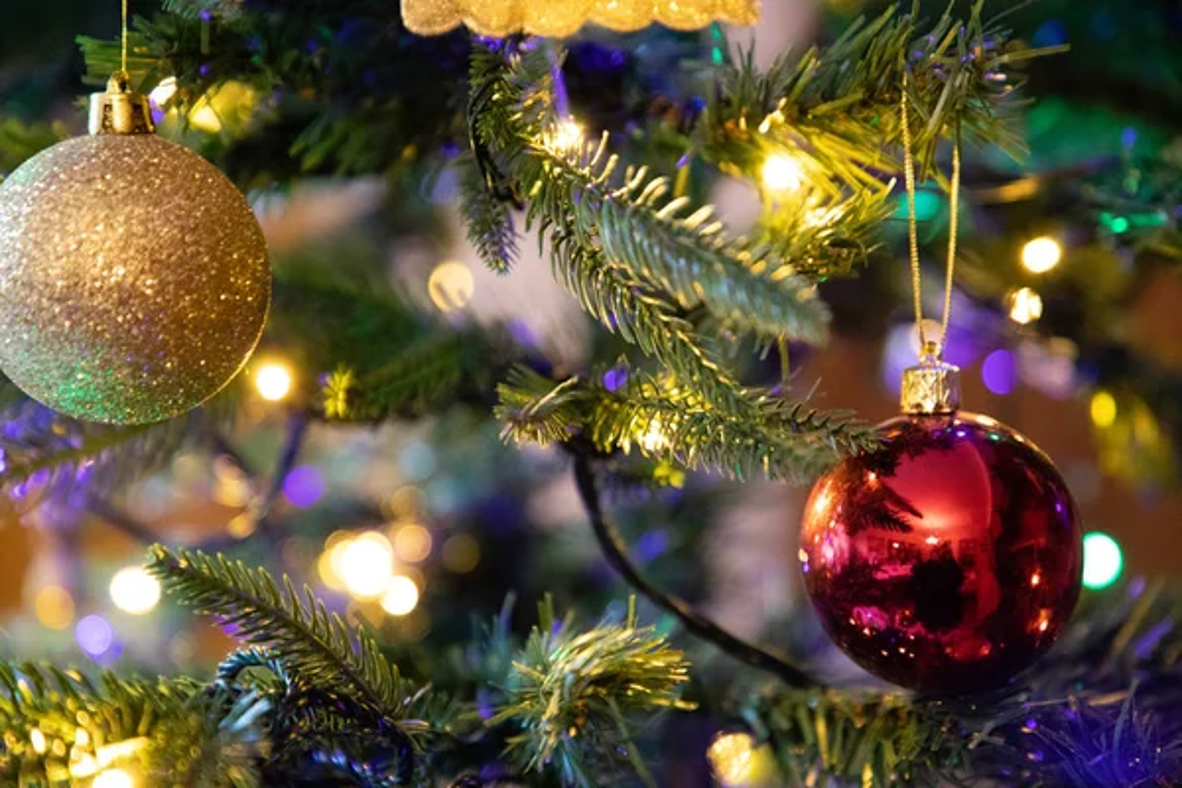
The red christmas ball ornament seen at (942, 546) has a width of 2.3 in.
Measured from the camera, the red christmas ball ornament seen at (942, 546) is 14.3 in away.
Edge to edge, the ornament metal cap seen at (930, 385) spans 0.5 in.
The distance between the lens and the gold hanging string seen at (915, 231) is 15.9 in.
